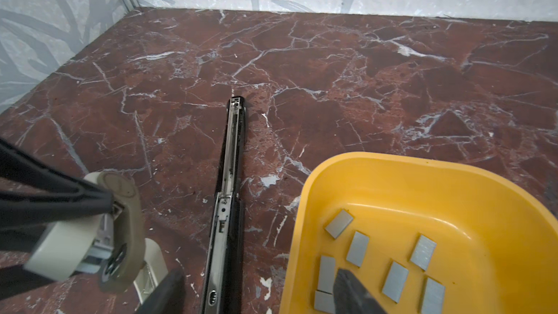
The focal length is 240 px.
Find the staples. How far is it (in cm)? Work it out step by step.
Position in the image: (395, 281)
Endpoints: (389, 297), (400, 265)
Apparent span = sqrt((400 - 389)^2 + (297 - 265)^2) = 34 px
Physical span ≈ 2.6 cm
Distance from the camera = focal length * physical span / apparent span = 240 * 2.6 / 34 = 18.4 cm
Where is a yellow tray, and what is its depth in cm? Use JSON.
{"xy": [405, 159], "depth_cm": 19.9}
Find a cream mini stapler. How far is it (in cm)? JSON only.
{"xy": [70, 253], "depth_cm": 9.8}
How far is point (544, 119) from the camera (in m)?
0.27
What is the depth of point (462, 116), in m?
0.29
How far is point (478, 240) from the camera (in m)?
0.20
